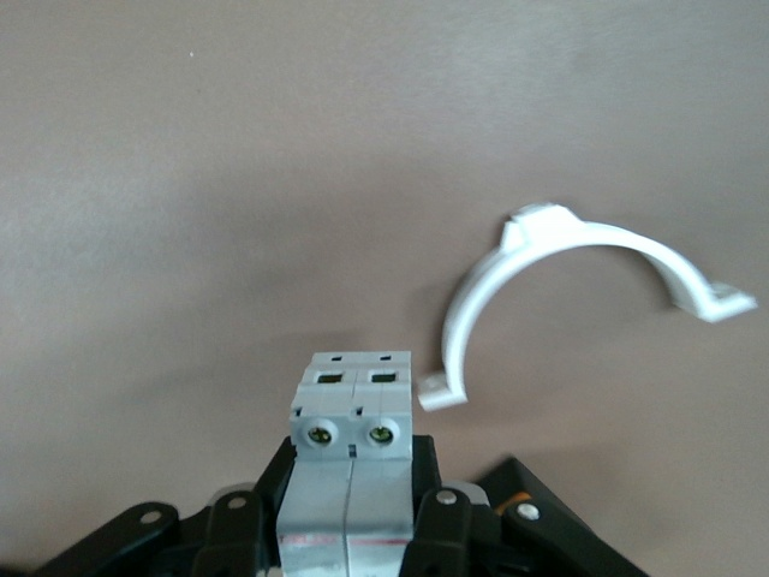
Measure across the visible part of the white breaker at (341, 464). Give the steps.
Actual size ~ 3.4 cm
Edges: (294, 464), (411, 464)
Apparent size = 411 - 294 = 117 px
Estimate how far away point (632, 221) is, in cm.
20.7
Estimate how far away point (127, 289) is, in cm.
22.3
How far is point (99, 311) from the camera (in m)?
0.227
